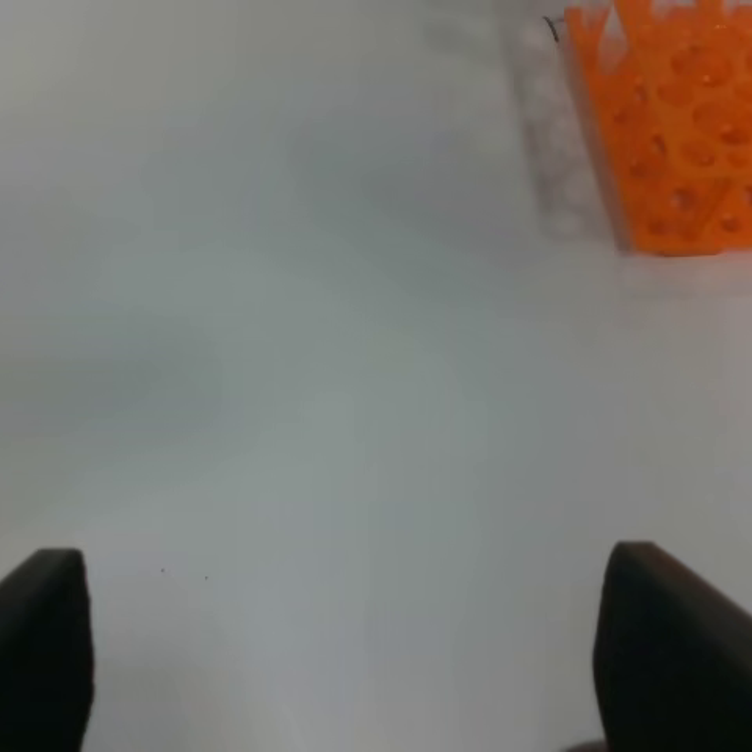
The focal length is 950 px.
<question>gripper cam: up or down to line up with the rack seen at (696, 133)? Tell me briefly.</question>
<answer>Up.</answer>
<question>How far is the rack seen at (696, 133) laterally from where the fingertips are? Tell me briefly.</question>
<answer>Probably 15.9 centimeters right.</answer>
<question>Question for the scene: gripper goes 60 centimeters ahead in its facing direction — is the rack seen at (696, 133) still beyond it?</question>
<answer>No.</answer>
